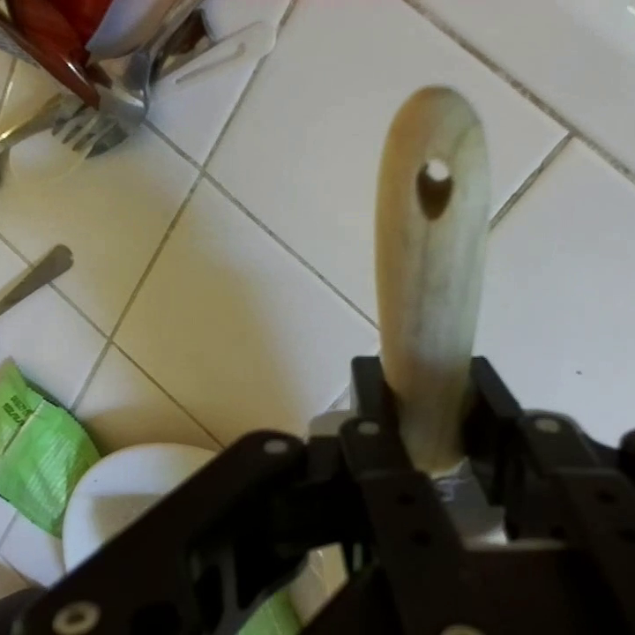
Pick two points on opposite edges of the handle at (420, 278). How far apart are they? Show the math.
True size ≈ 2.4 cm
Opposite edges: (377, 276), (480, 283)
Size in the image = √((480 − 377)² + (283 − 276)²) = 103 px
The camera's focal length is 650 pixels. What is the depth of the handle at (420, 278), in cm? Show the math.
Depth = focal length × true size / size in the image = 650 × 2.4 / 103 = 15.1 cm
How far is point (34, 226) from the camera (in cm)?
35.0
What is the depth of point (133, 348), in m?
0.344
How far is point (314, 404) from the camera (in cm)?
30.3
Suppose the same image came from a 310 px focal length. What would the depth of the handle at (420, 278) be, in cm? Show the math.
Depth = focal length × true size / size in the image = 310 × 2.4 / 103 = 7.2 cm
